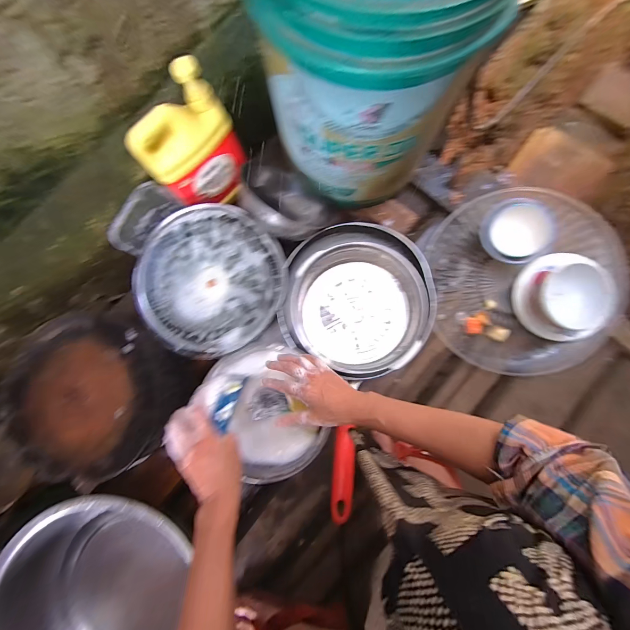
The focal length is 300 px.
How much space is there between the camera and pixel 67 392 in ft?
1.474

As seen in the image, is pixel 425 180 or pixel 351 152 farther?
pixel 425 180

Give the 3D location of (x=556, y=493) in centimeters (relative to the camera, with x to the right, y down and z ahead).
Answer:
(18.5, 13.7, 22.8)

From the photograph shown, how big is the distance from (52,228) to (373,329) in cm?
57.0

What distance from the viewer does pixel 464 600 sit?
0.142 m

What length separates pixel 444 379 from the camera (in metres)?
0.568

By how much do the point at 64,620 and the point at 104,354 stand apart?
519 mm

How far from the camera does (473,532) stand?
0.175m

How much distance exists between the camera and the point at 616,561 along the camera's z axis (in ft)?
0.538

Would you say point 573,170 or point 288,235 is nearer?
point 288,235

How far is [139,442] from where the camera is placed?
1.448ft

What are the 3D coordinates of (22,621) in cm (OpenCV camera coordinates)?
(-49.4, 51.9, 50.2)

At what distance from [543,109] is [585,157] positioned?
69.7 centimetres

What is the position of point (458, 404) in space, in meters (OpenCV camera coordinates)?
(0.274, 0.170, 0.567)

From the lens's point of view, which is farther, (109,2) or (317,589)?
(317,589)

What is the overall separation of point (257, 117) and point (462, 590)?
0.685m

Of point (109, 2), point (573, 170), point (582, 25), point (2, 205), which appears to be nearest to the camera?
point (109, 2)

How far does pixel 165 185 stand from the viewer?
48.4 cm

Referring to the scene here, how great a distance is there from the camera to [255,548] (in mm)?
556

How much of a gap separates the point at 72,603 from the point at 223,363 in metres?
0.542

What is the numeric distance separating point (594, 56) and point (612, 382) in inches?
88.10

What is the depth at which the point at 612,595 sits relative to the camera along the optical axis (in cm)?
15.3

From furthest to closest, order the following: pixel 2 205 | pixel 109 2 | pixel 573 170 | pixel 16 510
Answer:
pixel 573 170
pixel 16 510
pixel 2 205
pixel 109 2
